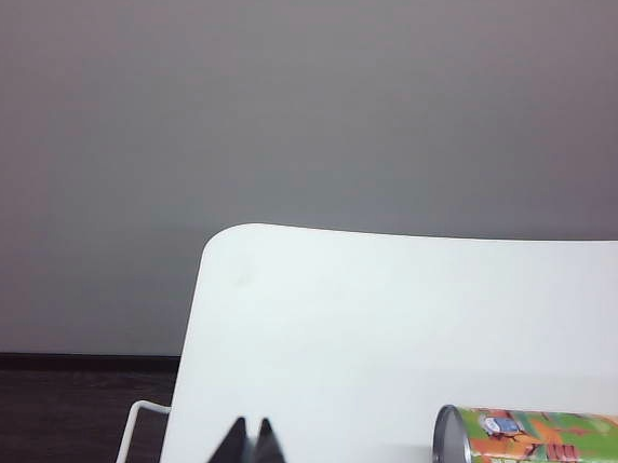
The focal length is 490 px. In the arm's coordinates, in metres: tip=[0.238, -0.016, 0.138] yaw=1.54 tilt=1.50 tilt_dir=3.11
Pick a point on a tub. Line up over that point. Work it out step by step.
Tub: pixel (532, 452)
Spot straight below the gripper: below the picture
Error right in the picture: about 0.123 m
Error up in the picture: about 0.090 m
Picture right, in the arm's axes = (cos(yaw), sin(yaw)) = (cos(1.54), sin(1.54)) = (0.031, 1.000)
Picture up, in the arm's axes = (-sin(yaw), cos(yaw)) = (-1.000, 0.031)
Move = error right * picture right + error up * picture up = 0.123 * (0.031, 1.000) + 0.090 * (-1.000, 0.031) = (-0.086, 0.126) m
Goal = tip + move = (0.238, -0.016) + (-0.086, 0.126) = (0.152, 0.110) m
Length of the move = sqrt((-0.086)^2 + 0.126^2) = 0.153 m
Lined up already (within 0.02 m)? 0.153 >= 0.02, so no
